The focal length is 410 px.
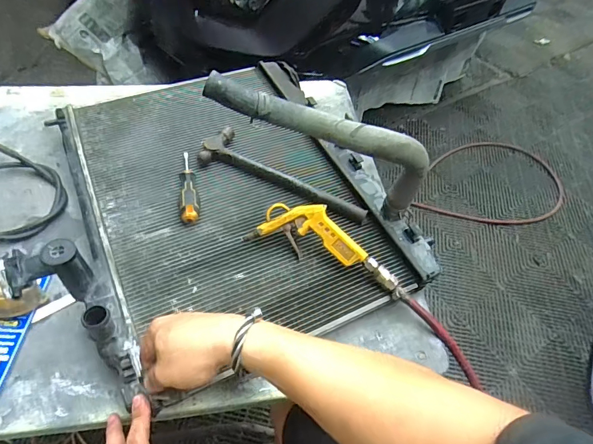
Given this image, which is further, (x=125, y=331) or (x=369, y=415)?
(x=125, y=331)

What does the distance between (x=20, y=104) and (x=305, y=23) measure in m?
0.77

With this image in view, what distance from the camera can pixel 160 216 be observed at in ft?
2.00

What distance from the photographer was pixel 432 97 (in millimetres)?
1921

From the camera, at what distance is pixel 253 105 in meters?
0.52

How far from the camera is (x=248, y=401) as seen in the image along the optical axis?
1.631ft

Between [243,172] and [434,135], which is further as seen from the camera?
[434,135]

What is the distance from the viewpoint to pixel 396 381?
34.0 cm

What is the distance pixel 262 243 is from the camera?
23.34 inches

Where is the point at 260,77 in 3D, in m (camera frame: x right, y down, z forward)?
(-0.074, -0.302, 0.848)

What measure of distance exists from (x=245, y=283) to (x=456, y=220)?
115.8 cm

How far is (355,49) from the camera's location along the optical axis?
4.239 ft

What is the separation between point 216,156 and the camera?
0.69 metres

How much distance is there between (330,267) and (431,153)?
1534mm

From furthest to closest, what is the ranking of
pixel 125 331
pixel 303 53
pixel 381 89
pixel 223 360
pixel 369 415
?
1. pixel 381 89
2. pixel 303 53
3. pixel 125 331
4. pixel 223 360
5. pixel 369 415

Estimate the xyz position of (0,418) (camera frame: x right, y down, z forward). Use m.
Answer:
(-0.341, 0.226, 0.469)

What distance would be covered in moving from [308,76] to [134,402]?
3.501ft

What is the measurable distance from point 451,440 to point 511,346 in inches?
42.91

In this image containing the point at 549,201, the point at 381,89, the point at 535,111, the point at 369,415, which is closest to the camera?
the point at 369,415

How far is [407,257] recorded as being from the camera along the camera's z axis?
1.949 feet

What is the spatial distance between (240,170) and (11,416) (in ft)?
1.46

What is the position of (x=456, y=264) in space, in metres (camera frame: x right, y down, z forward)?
(0.549, 0.146, 1.395)
